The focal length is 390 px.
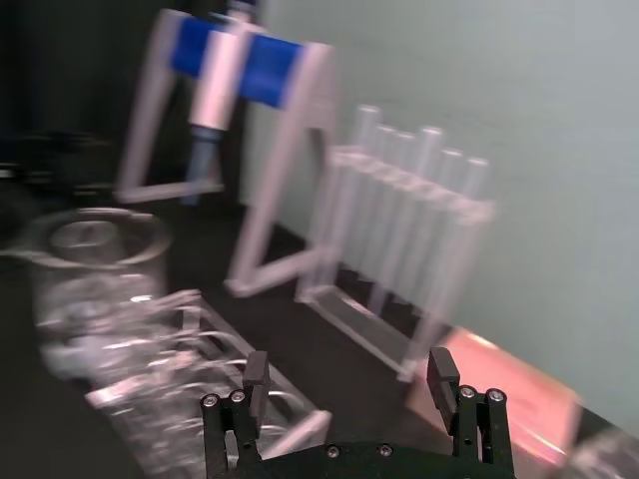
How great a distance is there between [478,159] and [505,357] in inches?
16.90

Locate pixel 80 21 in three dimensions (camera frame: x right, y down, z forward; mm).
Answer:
(-448, -412, 732)

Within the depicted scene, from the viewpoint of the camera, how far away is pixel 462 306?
79.1 cm

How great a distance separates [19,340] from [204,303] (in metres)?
0.166

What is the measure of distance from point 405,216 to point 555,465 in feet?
0.743

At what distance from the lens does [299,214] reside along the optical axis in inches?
40.17

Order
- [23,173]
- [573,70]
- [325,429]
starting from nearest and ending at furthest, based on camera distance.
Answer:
[325,429]
[23,173]
[573,70]

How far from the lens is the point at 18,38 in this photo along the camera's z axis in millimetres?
693

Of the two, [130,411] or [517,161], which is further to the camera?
[517,161]

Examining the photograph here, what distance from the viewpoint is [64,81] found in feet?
2.515

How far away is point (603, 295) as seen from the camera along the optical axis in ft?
2.072

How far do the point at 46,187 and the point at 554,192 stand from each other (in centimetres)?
70.6

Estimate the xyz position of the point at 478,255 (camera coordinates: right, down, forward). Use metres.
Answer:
(0.305, 0.030, 0.748)

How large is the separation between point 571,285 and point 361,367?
465 millimetres

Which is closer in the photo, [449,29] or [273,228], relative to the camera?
[273,228]

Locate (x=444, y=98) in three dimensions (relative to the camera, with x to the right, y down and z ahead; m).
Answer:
(0.229, -0.258, 0.710)

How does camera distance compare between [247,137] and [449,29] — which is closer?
[449,29]

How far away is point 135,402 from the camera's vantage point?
30.1cm

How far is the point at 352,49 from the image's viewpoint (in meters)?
0.806

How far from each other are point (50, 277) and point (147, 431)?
0.427ft

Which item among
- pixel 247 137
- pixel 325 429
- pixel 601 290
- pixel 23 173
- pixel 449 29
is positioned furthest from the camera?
pixel 247 137

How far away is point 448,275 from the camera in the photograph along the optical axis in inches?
13.53

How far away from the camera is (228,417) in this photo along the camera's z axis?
0.147 m
